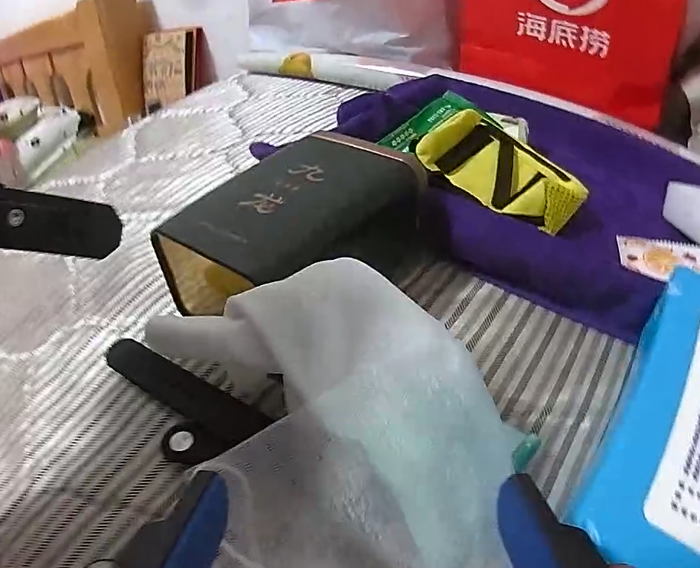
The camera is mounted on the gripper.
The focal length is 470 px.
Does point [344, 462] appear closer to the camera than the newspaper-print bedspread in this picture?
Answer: Not in frame.
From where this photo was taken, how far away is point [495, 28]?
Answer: 0.434 metres.
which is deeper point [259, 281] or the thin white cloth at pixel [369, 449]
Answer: Point [259, 281].
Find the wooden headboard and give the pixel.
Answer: [71, 60]
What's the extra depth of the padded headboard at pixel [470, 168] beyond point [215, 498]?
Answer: Can't see any padded headboard.
